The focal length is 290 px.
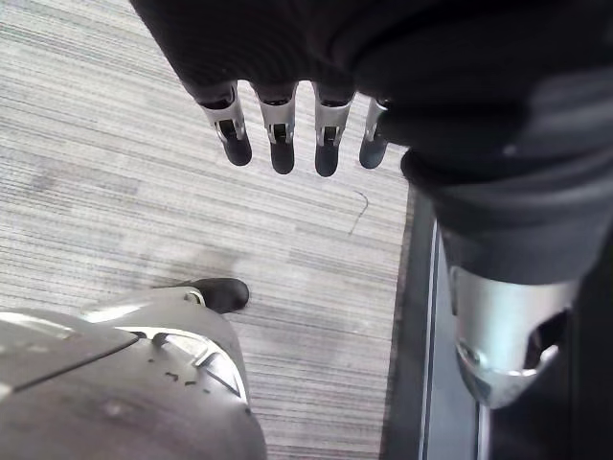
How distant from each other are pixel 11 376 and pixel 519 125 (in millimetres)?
152

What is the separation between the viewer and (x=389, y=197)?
0.669m

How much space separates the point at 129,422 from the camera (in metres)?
0.097

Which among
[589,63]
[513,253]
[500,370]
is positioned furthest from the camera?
[500,370]

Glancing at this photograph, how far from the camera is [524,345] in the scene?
8.1cm

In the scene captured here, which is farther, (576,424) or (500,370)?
(576,424)

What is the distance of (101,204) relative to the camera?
0.525m

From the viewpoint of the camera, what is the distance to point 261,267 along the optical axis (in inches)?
22.73

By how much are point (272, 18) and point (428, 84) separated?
0.038 m

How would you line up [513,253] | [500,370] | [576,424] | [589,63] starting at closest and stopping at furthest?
1. [589,63]
2. [513,253]
3. [500,370]
4. [576,424]

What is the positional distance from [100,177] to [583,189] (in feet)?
2.161

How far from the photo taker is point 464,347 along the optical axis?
9.2 centimetres

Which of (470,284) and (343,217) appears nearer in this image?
(470,284)

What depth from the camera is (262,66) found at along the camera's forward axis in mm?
81

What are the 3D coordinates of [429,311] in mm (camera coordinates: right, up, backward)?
(196, -128, -505)

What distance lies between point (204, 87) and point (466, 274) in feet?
0.328

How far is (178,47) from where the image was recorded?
0.077 metres

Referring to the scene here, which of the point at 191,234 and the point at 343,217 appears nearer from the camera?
the point at 191,234

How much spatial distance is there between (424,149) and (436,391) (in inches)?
20.67

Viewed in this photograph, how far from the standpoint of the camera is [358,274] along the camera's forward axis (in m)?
0.623

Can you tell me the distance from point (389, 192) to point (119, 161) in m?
0.551

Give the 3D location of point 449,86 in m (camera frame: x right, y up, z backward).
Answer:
(0.023, 0.026, -0.051)

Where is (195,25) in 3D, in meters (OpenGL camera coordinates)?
(-0.028, 0.050, -0.069)
